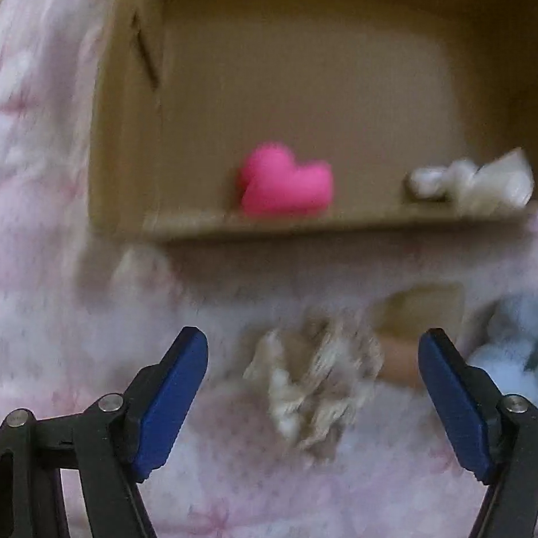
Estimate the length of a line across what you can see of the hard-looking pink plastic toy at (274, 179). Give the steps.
Physical size ≈ 5.0 cm
Endpoints: (238, 179), (333, 179)
Size in the image = 333 − 238 = 95 px
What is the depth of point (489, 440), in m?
0.061
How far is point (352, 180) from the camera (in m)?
0.209
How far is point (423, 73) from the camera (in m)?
0.235
